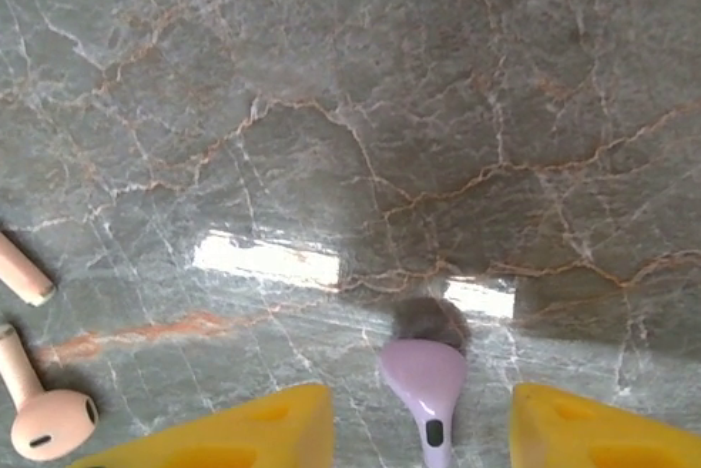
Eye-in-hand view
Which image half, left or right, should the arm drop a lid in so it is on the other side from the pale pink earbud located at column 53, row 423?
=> Right
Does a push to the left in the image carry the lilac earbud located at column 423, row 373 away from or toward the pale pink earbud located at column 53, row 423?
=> Toward
